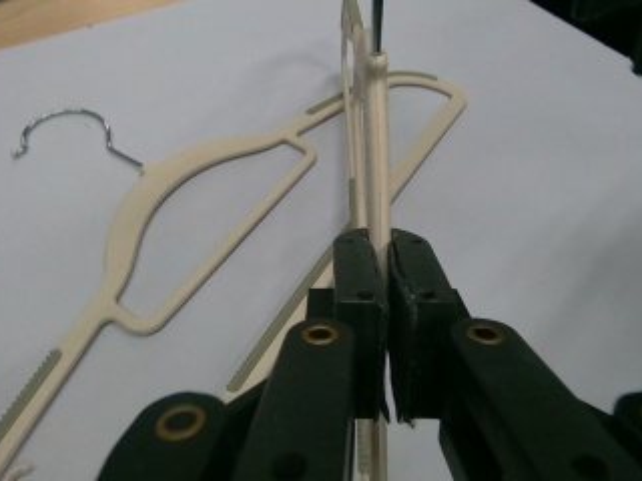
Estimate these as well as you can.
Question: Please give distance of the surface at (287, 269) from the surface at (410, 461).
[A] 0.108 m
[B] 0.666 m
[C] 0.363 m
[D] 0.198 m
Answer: [A] 0.108 m

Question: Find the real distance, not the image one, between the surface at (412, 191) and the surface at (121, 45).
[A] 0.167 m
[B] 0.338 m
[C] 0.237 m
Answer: [C] 0.237 m

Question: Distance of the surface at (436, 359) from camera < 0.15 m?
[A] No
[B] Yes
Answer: [B] Yes

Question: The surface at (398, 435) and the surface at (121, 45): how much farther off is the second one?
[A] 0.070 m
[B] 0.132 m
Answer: [B] 0.132 m

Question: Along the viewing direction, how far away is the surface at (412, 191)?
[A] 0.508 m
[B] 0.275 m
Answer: [B] 0.275 m

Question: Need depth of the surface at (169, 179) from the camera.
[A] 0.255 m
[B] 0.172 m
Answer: [A] 0.255 m

